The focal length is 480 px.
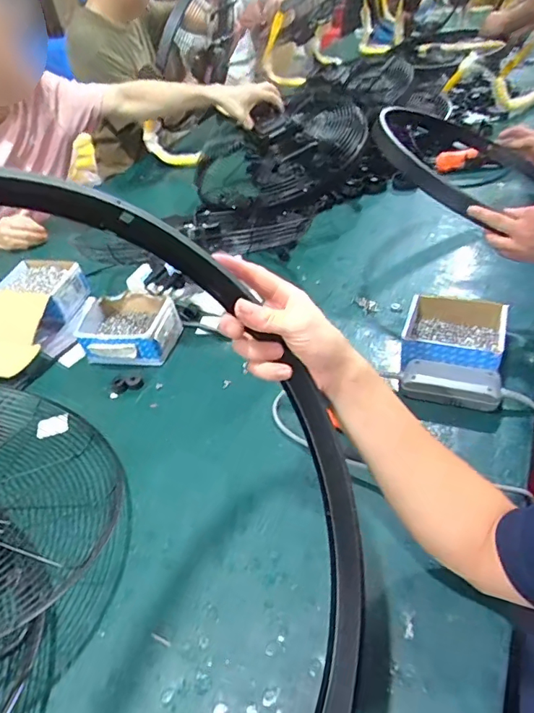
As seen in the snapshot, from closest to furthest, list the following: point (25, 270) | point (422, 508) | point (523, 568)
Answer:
point (523, 568), point (422, 508), point (25, 270)

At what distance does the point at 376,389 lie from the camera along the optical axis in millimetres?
433

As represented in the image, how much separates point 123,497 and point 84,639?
0.165 m

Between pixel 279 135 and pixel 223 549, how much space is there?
0.883 metres

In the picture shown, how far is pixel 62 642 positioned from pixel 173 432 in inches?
11.06

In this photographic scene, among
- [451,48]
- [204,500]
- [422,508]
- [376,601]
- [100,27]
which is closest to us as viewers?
[422,508]

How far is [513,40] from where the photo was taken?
142.1 centimetres

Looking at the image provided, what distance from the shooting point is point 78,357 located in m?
0.843

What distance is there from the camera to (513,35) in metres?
1.416

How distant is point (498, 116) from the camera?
1328 mm

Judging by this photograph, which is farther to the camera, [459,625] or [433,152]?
[433,152]

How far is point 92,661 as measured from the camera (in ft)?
1.575

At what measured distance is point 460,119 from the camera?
4.180 feet

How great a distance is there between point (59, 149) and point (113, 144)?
0.481m

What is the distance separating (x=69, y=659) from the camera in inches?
19.02

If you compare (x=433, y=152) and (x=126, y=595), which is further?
(x=433, y=152)

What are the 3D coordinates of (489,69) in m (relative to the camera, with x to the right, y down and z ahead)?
(0.660, -0.850, 1.414)

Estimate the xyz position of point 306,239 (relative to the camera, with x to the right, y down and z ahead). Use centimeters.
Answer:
(8.3, -24.4, 99.5)

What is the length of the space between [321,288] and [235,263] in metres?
0.485

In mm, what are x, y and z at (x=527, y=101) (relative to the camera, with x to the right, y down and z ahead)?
(740, -722, 1352)

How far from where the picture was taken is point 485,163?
1.062m

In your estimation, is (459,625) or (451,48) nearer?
(459,625)

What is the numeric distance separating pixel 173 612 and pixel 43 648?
135 mm
